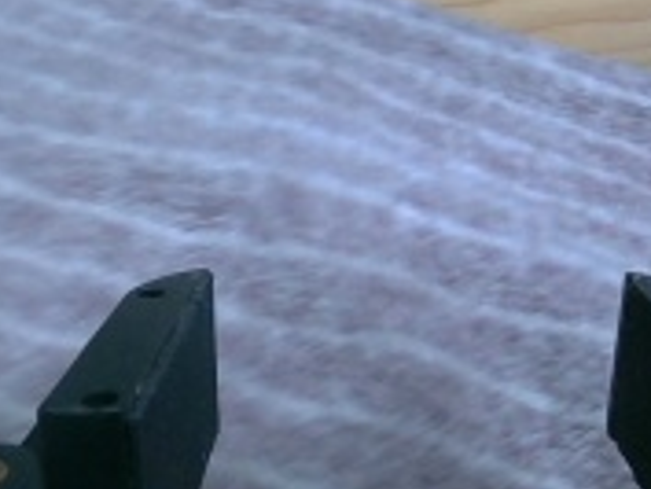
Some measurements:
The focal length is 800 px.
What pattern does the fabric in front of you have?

Pale, roughly parallel stripes

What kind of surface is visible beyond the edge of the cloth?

It is a light tan surface that looks like wood.

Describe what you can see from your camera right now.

A greyish, slightly purple fabric with pale lines fills most of my view. Two dark gripper fingers stand apart at the lower left and right edges, with nothing held between them. A bit of light wood-like surface shows in the top right corner.

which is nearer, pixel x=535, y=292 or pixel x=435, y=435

Pixel x=435, y=435

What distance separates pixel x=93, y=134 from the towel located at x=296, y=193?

About 1.7 inches

